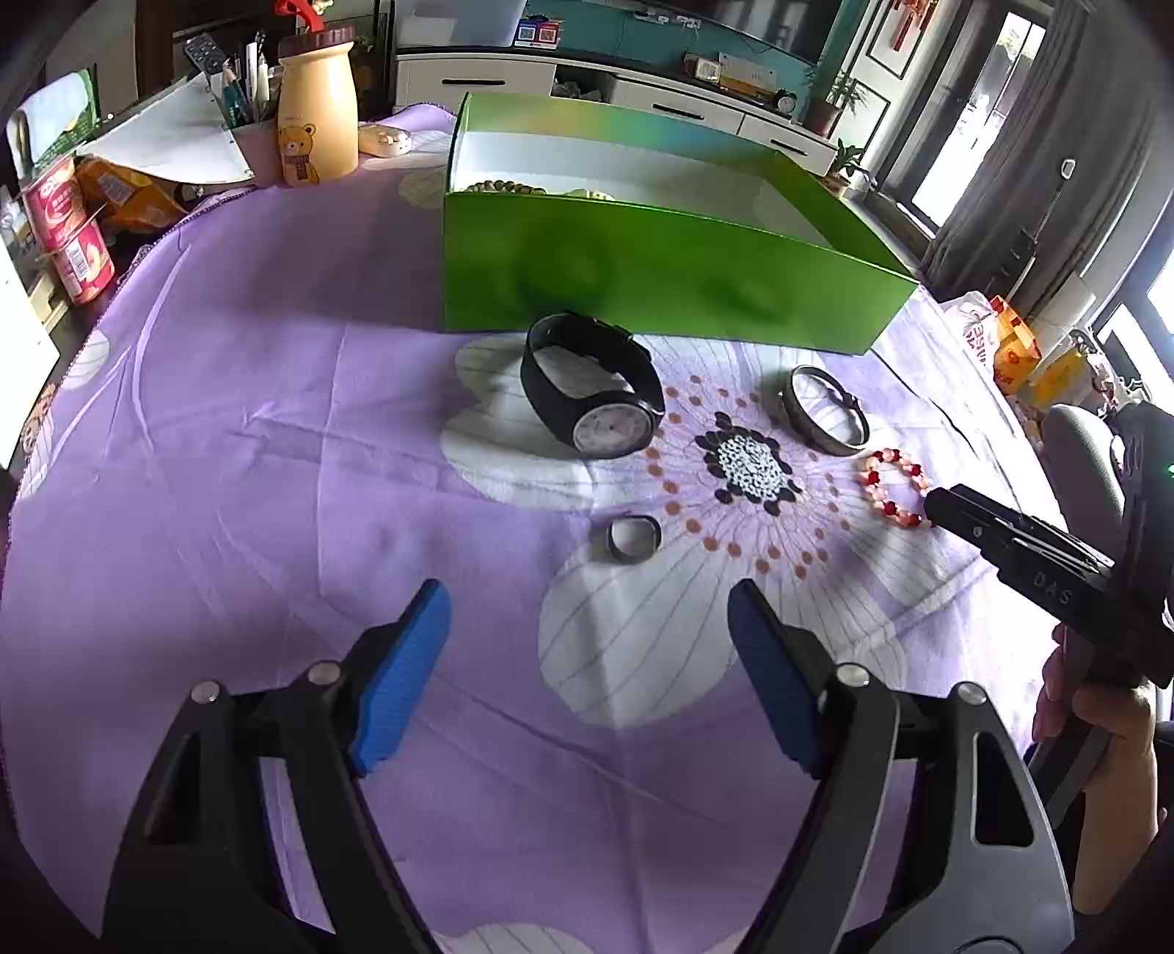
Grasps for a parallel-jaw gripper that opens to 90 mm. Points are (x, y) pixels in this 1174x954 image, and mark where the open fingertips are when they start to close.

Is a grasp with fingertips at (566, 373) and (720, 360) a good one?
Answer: No

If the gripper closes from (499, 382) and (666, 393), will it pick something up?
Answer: Yes

